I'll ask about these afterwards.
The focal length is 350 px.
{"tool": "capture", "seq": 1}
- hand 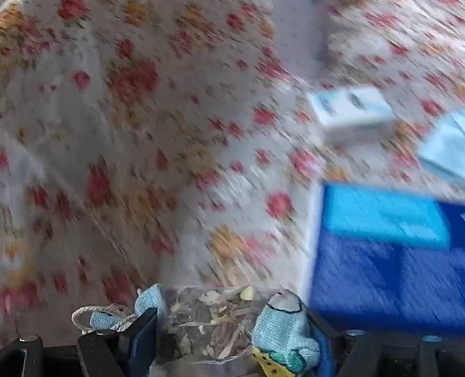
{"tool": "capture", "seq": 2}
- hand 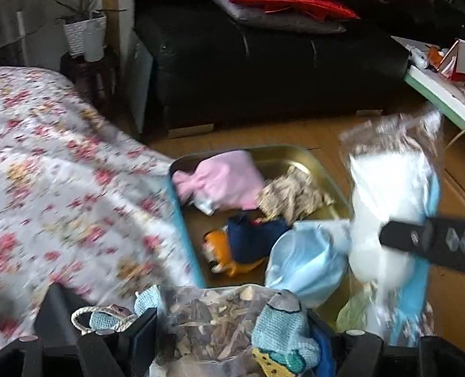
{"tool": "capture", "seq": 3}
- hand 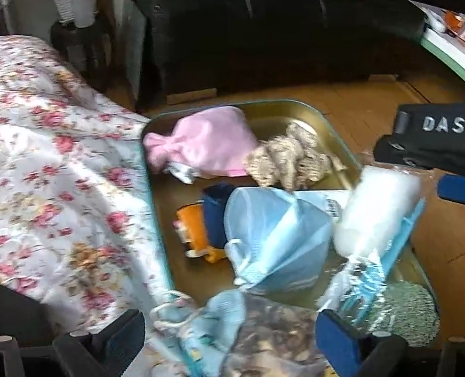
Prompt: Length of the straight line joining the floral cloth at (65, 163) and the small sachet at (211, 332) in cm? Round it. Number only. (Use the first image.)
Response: 14

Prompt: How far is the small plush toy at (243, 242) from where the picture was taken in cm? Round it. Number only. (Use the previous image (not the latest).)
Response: 32

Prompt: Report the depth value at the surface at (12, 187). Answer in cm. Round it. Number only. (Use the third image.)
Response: 29

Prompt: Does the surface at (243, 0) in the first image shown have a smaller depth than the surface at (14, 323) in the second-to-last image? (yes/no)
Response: No.

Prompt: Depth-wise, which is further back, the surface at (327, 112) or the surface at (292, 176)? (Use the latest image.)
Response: surface at (327, 112)

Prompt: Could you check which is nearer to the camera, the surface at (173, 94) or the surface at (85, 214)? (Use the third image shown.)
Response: surface at (85, 214)

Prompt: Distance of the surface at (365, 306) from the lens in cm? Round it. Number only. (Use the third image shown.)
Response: 21

